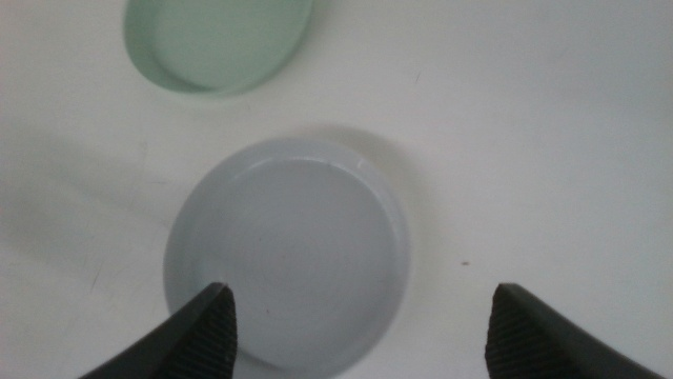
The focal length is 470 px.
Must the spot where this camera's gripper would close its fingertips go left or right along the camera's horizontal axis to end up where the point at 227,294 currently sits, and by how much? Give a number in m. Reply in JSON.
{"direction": "left", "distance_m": 0.031}

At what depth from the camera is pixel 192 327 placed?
0.091 m

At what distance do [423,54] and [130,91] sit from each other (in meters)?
0.275

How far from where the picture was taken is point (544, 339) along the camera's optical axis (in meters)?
0.090

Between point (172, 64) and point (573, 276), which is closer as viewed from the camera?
point (573, 276)

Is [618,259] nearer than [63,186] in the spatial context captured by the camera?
Yes

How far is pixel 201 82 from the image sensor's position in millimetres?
435

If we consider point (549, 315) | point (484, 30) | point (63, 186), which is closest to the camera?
point (549, 315)

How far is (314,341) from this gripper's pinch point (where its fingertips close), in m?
0.226

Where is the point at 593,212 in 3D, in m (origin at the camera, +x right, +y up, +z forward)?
(0.177, -0.013, 0.320)

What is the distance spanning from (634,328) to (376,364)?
0.529 feet

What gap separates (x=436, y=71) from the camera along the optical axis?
38.1cm

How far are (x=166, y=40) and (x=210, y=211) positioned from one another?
0.615 feet

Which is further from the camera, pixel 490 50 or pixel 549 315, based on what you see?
pixel 490 50

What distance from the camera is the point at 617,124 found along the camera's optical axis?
334 mm

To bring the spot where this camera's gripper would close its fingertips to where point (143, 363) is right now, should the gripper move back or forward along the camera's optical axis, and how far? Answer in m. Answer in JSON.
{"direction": "back", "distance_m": 0.040}

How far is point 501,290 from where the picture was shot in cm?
11.3

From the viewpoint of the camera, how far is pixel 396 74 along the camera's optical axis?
0.389 m

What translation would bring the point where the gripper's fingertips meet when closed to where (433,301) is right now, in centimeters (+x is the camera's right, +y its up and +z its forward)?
(6.4, -4.3, 20.7)

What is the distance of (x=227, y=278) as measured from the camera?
1.193ft

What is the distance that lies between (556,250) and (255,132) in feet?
0.816

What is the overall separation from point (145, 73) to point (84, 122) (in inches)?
3.08

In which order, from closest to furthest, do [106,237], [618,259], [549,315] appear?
1. [549,315]
2. [618,259]
3. [106,237]

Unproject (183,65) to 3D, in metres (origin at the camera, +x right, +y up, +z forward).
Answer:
(-0.136, 0.118, 0.445)

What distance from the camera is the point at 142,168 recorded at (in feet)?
1.385

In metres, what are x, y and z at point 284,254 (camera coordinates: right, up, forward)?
(-0.034, -0.047, 0.358)

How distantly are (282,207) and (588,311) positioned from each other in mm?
221
